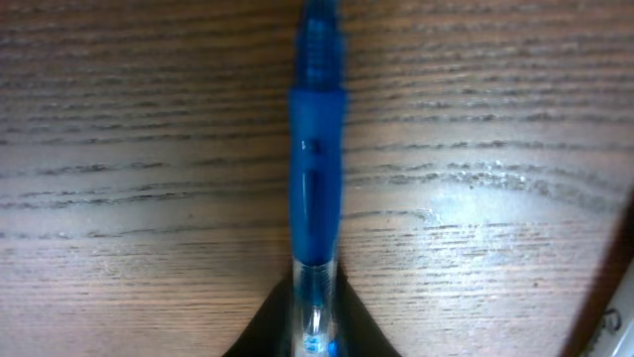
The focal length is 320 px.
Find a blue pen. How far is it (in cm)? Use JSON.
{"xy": [315, 169], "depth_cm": 7.2}
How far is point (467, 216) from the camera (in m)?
0.082
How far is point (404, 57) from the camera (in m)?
0.064
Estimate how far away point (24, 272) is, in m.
0.097
